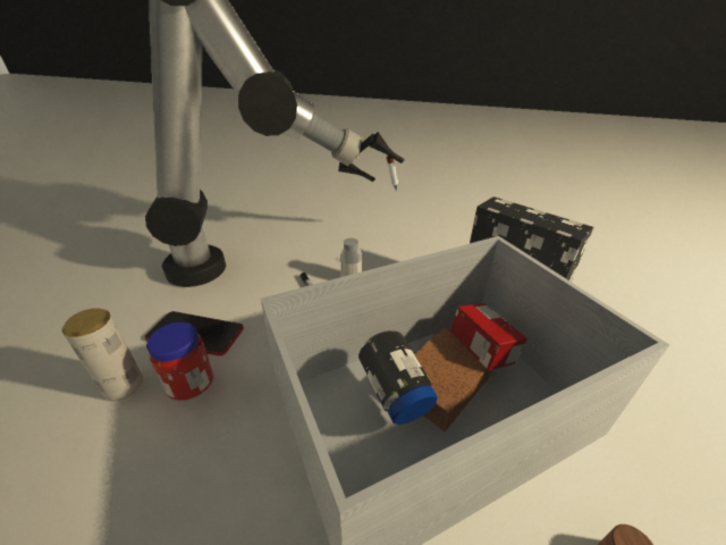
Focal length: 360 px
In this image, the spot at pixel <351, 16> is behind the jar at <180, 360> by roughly 186.1 centimetres.
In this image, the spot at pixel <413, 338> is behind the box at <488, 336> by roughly 11.6 centimetres.
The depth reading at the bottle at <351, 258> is 70.6 centimetres.
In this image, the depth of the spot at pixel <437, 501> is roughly 32.5 centimetres.
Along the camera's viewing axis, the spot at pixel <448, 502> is 34.1 centimetres out.
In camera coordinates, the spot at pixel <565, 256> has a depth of 53.9 centimetres.
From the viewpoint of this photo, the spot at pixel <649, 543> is 34.2 centimetres away.
